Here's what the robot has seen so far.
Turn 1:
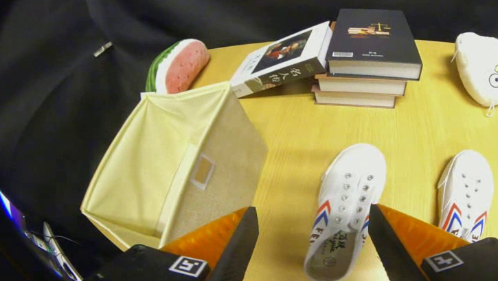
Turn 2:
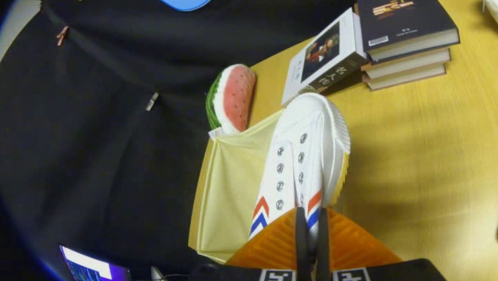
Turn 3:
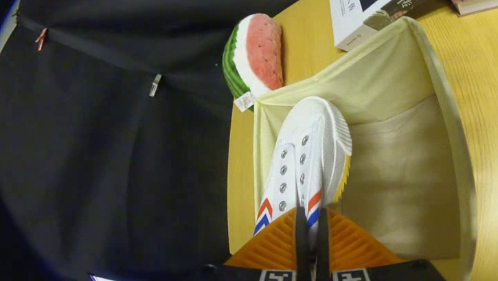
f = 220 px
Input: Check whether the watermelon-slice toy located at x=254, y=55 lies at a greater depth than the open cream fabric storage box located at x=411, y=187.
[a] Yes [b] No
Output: a
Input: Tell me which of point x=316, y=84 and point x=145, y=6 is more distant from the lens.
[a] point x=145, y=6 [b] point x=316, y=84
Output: a
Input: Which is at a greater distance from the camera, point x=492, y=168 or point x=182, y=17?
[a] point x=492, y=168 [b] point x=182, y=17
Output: b
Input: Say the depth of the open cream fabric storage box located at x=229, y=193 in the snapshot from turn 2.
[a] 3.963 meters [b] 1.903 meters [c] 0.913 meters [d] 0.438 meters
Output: d
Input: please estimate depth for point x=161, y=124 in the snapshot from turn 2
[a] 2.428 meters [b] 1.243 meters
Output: b
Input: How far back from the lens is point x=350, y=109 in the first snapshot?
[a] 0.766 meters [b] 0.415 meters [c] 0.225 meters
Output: b
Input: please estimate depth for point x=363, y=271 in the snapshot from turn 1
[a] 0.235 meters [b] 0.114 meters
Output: a
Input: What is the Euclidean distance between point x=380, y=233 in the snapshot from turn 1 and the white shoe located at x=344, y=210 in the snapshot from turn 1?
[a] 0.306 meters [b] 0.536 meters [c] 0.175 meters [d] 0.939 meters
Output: c
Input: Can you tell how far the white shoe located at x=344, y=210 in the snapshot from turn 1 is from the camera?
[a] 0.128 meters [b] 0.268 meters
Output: b
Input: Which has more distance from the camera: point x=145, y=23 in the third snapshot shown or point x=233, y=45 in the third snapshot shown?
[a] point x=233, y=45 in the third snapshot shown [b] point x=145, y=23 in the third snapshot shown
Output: b
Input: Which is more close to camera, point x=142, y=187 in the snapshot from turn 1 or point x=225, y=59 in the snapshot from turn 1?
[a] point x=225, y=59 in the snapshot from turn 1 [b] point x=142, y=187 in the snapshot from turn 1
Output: b
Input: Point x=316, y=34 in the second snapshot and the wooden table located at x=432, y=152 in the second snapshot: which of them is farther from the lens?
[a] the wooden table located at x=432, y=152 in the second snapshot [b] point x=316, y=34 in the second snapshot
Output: b
